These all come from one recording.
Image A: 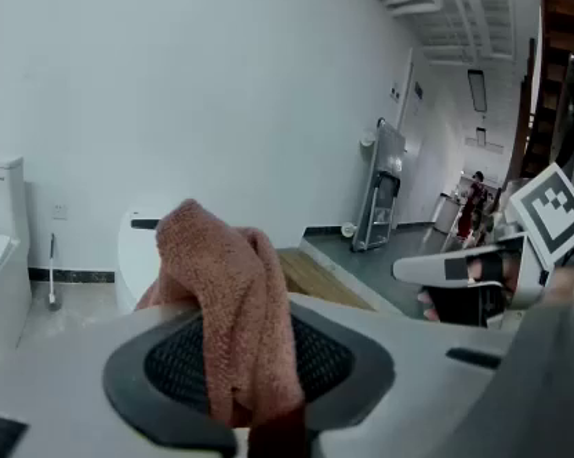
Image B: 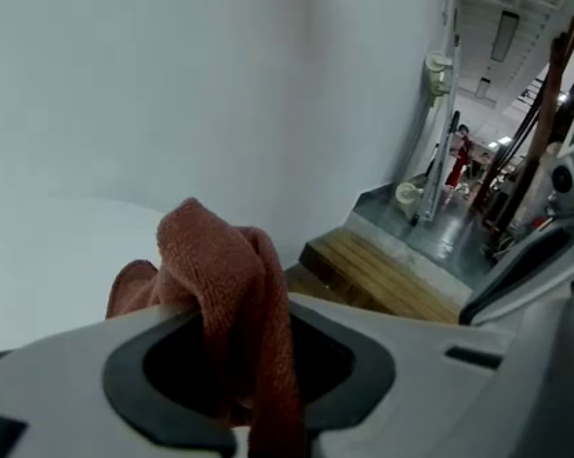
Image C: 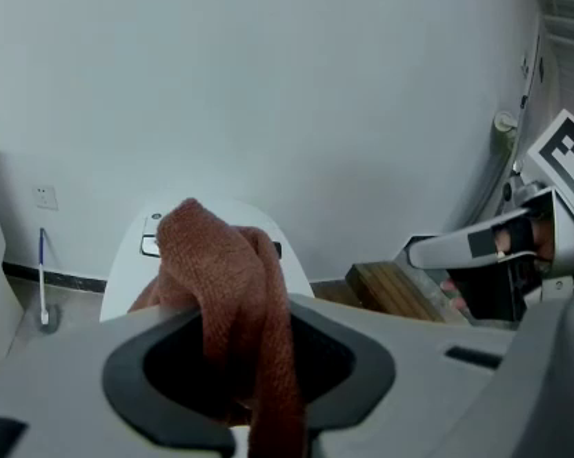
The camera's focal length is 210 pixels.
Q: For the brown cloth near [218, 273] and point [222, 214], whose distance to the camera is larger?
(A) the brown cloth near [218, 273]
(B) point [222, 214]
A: (B)
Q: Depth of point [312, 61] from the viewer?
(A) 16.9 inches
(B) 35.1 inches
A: (A)
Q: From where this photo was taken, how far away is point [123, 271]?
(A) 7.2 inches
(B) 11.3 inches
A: (B)
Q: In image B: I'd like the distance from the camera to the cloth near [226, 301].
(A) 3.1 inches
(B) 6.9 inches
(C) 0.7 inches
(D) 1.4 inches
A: (A)
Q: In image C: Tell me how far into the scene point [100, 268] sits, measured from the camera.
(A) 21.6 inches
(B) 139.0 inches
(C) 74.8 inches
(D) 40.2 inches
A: (A)
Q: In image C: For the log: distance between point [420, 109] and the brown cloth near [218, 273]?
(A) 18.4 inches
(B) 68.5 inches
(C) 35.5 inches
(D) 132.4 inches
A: (C)
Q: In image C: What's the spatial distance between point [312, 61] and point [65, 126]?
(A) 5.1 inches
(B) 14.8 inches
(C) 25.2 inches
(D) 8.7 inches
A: (C)
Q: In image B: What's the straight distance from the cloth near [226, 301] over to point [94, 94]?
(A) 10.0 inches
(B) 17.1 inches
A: (A)
